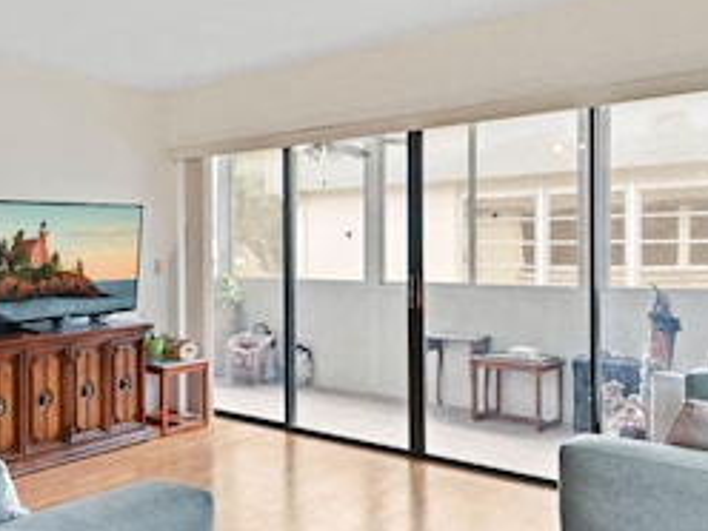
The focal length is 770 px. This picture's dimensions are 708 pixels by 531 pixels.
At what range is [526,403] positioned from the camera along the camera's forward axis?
471 centimetres

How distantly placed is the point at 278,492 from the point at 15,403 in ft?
4.89

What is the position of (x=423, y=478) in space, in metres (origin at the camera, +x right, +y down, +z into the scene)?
(0.31, 1.11, 4.31)

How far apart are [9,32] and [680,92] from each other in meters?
3.18

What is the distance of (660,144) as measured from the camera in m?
4.24

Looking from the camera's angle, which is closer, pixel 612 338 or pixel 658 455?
pixel 658 455

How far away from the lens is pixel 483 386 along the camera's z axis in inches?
187

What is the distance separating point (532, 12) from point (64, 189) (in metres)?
2.84

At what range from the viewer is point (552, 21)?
417cm

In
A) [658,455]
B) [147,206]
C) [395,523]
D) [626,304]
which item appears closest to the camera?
[658,455]

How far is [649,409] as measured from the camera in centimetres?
417

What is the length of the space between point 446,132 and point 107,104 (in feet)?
7.24

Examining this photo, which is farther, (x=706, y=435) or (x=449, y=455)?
(x=449, y=455)

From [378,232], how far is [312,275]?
0.59 meters

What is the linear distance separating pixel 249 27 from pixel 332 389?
2.40m

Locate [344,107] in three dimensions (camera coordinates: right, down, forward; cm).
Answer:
(-10, -95, 477)

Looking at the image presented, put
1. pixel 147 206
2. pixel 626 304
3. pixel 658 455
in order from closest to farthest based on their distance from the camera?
pixel 658 455 < pixel 626 304 < pixel 147 206

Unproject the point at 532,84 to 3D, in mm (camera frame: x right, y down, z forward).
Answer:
(810, -903, 4223)

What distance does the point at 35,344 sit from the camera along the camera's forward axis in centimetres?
405

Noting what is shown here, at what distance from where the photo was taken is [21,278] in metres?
4.15

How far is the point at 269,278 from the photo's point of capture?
5.39 m

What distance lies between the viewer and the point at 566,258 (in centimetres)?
444
